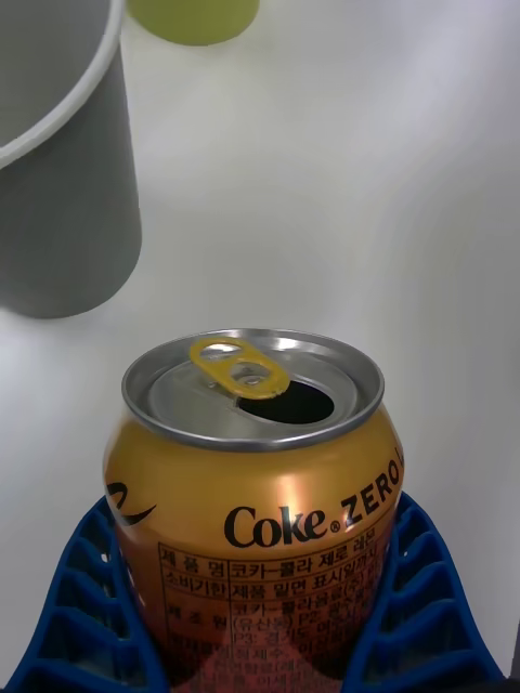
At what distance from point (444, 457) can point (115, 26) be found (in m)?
0.394

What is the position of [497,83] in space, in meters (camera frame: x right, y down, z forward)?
(0.283, -0.314, 0.499)

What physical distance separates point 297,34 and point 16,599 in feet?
2.036

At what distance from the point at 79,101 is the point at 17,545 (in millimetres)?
328

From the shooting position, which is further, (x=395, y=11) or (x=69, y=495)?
(x=395, y=11)

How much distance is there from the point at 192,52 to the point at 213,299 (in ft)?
0.936

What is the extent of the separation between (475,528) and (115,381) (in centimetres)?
34.6

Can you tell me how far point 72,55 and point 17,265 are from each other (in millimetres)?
149

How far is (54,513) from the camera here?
0.344m

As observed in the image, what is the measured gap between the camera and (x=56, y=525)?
342mm

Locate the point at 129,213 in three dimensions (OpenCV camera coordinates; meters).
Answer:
(-0.098, -0.103, 0.322)

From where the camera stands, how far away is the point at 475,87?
0.494 metres

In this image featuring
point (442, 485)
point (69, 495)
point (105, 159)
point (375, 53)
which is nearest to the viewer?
point (105, 159)

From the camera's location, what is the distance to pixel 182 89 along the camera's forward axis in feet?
1.469

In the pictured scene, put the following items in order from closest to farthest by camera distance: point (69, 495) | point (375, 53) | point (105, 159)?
point (105, 159), point (69, 495), point (375, 53)

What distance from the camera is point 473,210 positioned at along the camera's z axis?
455mm

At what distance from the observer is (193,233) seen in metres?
0.411

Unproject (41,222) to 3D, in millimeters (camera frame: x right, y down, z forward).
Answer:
(-117, -68, 229)

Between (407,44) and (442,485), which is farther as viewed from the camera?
(407,44)

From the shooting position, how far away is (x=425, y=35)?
50.3cm

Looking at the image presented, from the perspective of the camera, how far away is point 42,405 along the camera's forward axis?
36.1 centimetres

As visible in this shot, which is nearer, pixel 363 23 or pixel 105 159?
pixel 105 159

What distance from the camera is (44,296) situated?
32.2cm
